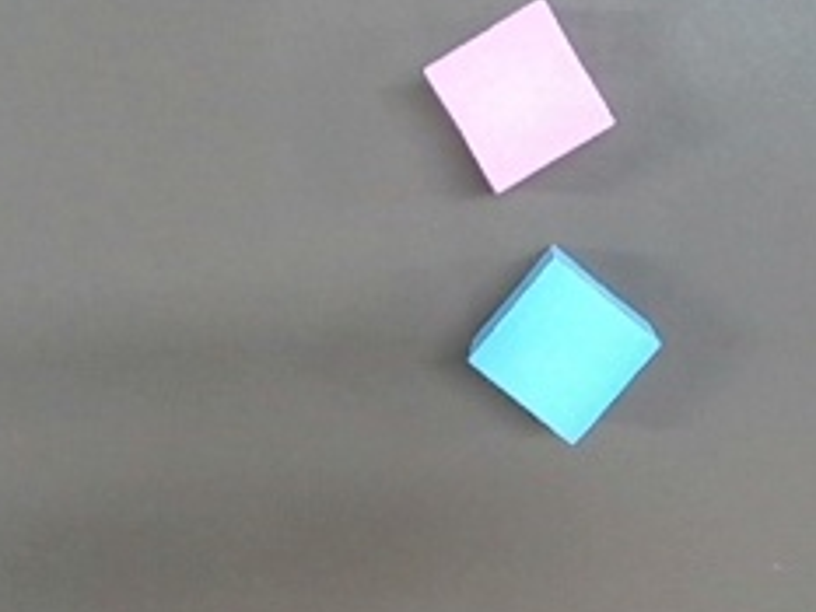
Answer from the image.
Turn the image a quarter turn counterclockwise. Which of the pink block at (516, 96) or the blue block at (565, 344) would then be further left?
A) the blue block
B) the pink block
B)
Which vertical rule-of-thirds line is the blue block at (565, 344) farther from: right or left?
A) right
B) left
B)
